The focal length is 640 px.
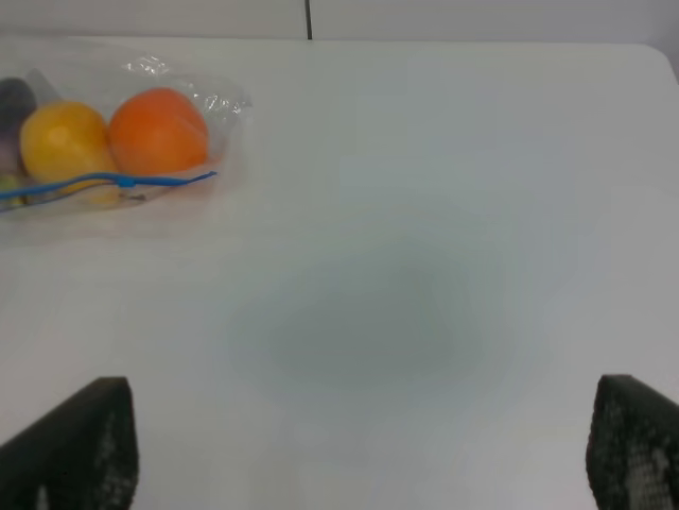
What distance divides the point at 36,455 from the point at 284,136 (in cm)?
44.6

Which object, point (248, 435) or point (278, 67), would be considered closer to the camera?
point (248, 435)

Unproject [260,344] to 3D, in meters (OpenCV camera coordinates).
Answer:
(-0.050, 0.055, 0.399)

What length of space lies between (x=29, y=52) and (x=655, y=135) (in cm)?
52.5

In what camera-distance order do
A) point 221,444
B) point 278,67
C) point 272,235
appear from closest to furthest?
point 221,444
point 272,235
point 278,67

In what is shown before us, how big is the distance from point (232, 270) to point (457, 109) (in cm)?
23.9

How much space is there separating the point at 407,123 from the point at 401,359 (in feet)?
0.719

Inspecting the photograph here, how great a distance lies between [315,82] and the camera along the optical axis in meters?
0.564

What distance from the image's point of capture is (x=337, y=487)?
343mm

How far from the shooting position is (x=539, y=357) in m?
0.394

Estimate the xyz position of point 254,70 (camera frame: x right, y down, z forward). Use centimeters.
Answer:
(-7.8, -16.4, 57.5)

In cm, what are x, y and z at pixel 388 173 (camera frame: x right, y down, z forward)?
(3.6, -6.3, 49.2)

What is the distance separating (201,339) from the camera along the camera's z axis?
1.316ft

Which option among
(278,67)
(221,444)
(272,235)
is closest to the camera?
(221,444)

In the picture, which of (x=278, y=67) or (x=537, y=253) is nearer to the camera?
(x=537, y=253)

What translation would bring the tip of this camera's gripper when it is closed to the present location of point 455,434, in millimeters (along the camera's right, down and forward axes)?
(61, 69, 243)

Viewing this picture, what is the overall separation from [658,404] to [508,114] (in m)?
0.463

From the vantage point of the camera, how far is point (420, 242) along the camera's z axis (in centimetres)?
45.0

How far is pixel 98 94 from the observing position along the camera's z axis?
527 millimetres

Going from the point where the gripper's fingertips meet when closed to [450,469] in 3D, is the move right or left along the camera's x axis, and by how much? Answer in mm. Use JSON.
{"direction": "right", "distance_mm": 56}

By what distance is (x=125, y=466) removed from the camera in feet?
0.386

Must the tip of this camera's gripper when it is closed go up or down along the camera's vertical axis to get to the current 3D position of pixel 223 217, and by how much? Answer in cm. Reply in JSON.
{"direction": "up", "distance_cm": 5.8}

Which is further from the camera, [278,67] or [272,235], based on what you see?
[278,67]

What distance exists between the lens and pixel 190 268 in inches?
17.14

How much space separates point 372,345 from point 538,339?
0.337 feet

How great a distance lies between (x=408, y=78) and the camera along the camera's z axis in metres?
0.567

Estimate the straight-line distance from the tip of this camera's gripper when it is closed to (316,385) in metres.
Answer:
0.266
